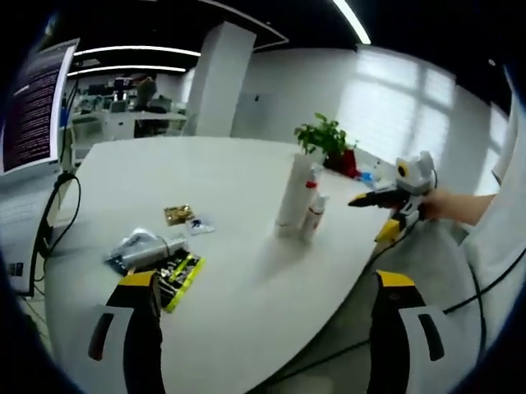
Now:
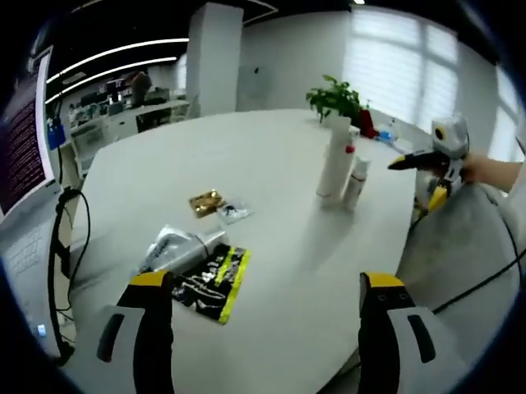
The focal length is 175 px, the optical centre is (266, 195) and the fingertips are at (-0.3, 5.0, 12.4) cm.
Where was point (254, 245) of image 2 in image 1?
[209, 256]
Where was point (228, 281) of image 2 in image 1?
[181, 280]
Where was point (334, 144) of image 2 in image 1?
[294, 179]
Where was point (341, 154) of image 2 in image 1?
[301, 189]
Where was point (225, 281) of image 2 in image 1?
[178, 279]
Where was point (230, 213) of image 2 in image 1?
[196, 226]
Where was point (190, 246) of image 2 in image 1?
[156, 244]
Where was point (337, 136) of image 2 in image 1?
[296, 171]
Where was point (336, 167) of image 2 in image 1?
[296, 200]
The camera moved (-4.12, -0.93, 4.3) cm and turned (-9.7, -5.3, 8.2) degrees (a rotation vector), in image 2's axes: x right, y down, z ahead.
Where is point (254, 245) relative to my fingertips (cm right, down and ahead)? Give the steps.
Same point in image 1: (209, 256)
Lens distortion: too large to triangulate
Depth by eye ≈ 26.7 cm
Right of the camera ≈ -1.9 cm
Down from the camera ≈ 7.9 cm
Offset = (right, down, depth) − fingertips = (-1.9, 7.9, 26.7) − (-0.3, 5.0, 12.4) = (-1.6, 2.9, 14.3) cm
Would closing now pinch that exact spot? no
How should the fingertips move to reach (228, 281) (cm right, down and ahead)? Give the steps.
Same point in image 1: (181, 280)
Lens distortion: too large to triangulate
Depth by eye ≈ 21.0 cm
Right of the camera ≈ -5.0 cm
Down from the camera ≈ 11.6 cm
Offset = (right, down, depth) − fingertips = (-5.0, 11.6, 21.0) − (-0.3, 5.0, 12.4) = (-4.7, 6.6, 8.6) cm
Would closing now pinch that exact spot? no
